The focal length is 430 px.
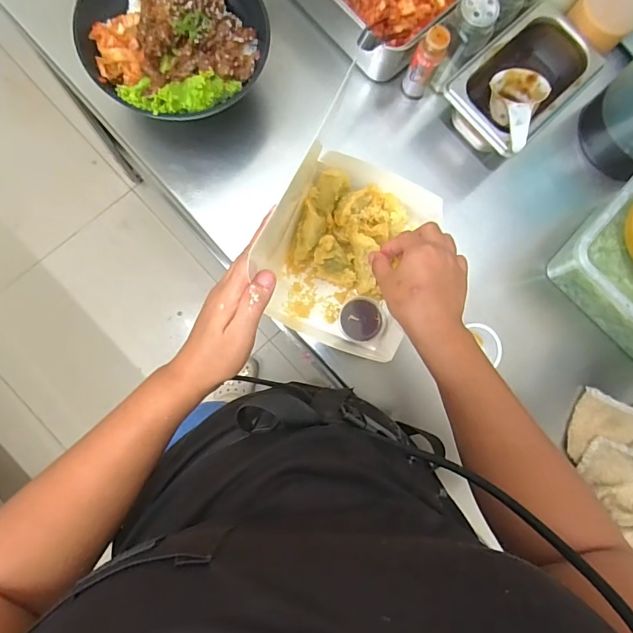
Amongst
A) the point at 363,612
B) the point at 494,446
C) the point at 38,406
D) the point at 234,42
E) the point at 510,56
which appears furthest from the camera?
the point at 38,406

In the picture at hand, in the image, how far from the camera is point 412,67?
46.6 centimetres

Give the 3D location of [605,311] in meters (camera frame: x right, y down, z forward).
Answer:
(0.317, -0.006, 0.473)

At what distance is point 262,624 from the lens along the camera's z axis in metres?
0.145

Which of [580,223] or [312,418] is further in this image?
[580,223]

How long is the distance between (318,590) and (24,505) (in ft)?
0.733

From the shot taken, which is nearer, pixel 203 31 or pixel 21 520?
pixel 21 520

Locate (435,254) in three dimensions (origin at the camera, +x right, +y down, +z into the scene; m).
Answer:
(0.102, -0.053, 0.372)

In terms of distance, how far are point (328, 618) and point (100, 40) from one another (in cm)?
50.1

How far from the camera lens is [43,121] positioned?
1218 mm

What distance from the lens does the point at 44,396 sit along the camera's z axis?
119.9cm

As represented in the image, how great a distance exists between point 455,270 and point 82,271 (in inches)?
45.39

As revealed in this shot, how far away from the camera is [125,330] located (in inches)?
49.33

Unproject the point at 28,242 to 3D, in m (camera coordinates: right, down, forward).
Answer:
(-0.820, -0.211, 1.229)

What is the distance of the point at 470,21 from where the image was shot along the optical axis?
426mm

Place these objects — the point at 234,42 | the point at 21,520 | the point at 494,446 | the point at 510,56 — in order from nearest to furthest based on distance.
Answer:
the point at 21,520, the point at 494,446, the point at 234,42, the point at 510,56

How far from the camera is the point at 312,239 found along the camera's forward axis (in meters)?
0.445

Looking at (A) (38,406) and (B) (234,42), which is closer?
(B) (234,42)

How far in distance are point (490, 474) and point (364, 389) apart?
271mm

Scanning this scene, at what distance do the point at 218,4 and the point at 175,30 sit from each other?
0.186ft

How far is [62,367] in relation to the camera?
121.9 cm

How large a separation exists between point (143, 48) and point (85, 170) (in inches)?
37.74

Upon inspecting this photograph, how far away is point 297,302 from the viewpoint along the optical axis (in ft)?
1.541
